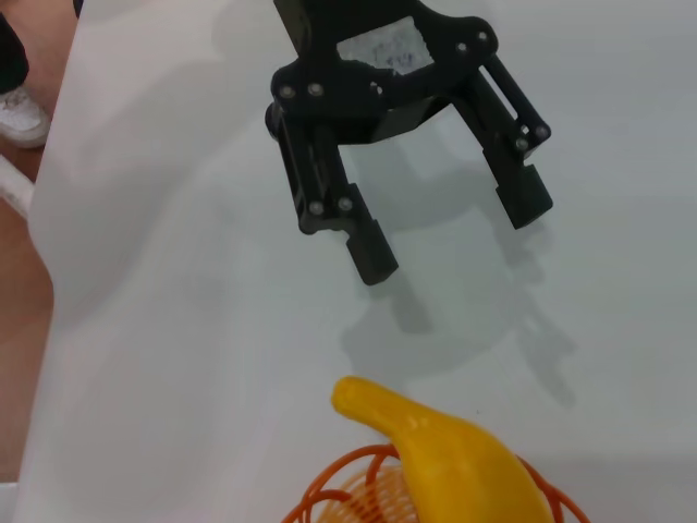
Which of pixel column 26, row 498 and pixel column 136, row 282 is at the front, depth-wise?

pixel column 26, row 498

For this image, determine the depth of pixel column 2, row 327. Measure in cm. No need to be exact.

132

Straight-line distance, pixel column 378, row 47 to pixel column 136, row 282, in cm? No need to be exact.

17

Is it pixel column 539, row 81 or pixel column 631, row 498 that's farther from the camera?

pixel column 539, row 81

